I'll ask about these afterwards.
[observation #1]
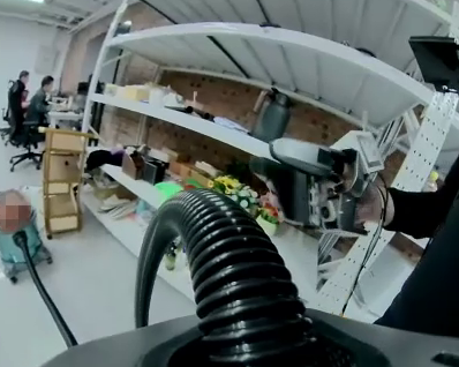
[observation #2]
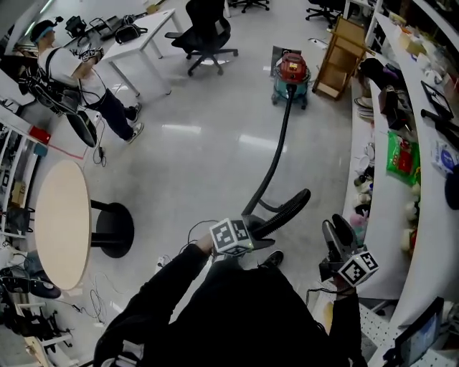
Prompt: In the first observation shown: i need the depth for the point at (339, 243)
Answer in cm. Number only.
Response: 96.9

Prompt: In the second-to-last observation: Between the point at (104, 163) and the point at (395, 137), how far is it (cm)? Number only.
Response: 188.2

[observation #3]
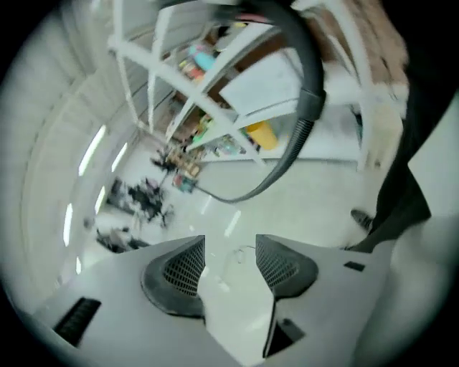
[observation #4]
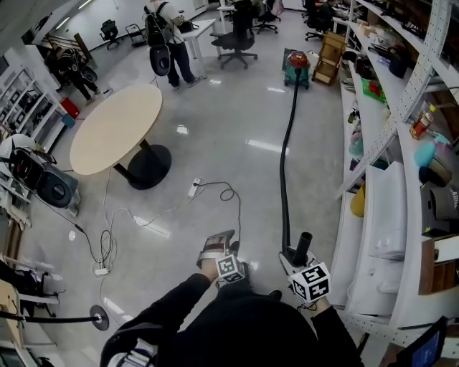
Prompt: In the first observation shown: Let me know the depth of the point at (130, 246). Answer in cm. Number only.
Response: 111.3

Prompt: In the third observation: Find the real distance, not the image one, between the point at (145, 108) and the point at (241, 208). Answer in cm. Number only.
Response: 283.8

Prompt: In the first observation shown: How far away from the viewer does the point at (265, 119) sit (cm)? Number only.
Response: 71.3

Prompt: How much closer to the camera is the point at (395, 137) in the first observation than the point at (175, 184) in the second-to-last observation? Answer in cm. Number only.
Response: 140.9

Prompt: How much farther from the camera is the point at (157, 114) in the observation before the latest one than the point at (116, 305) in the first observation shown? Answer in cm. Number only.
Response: 72.7

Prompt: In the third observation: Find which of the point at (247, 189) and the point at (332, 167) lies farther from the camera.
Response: point at (247, 189)

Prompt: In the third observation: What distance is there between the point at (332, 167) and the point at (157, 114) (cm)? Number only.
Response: 255.4

